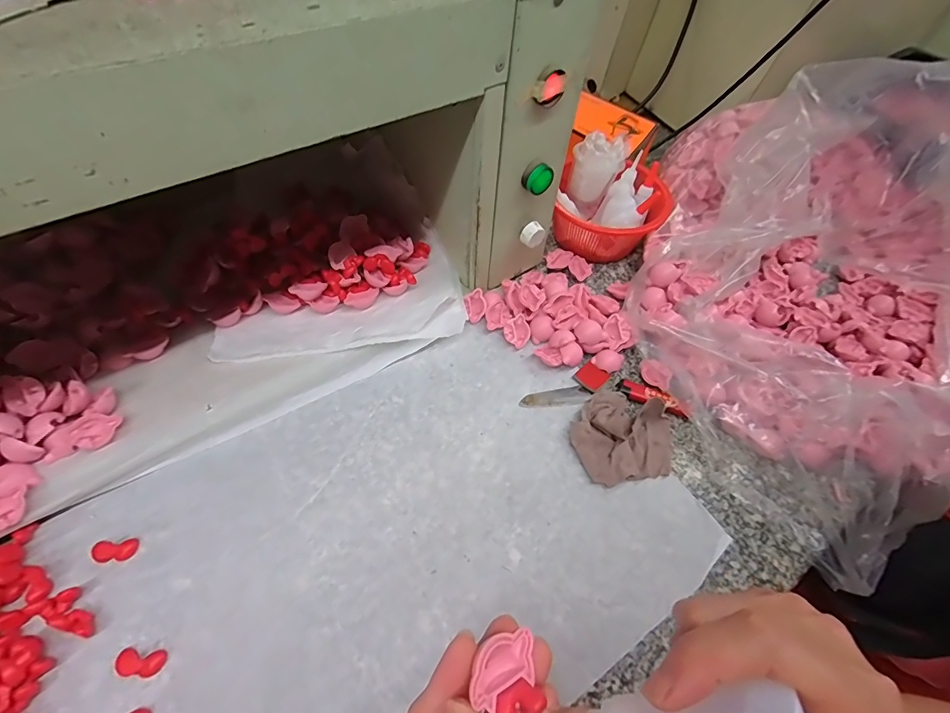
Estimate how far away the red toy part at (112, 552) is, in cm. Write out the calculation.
Edge pixels: (90, 553), (138, 549)
Physical size ≈ 3.8 cm
Size in pixels = √((138 - 90)² + (553 - 549)²) = 48 px
Focal length ≈ 440 px
Depth = focal length · physical size / size in pixels = 440 · 3.8 / 48 = 34.8 cm
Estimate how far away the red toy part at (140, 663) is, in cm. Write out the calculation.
Edge pixels: (114, 661), (165, 664)
Physical size ≈ 3.5 cm
Size in pixels = √((165 - 114)² + (664 - 661)²) = 51 px
Depth = focal length · physical size / size in pixels = 440 · 3.5 / 51 = 30.2 cm
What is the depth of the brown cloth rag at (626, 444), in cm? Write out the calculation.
Edge pixels: (568, 437), (671, 437)
Physical size ≈ 9.8 cm
Size in pixels = 671 - 568 = 103 px
Depth = focal length · physical size / size in pixels = 440 · 9.8 / 103 = 41.9 cm
